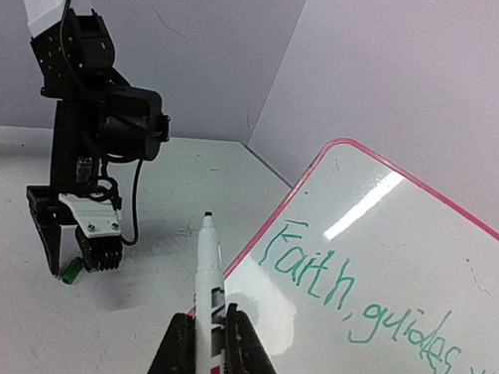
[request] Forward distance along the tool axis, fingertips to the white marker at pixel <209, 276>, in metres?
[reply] 0.017 metres forward.
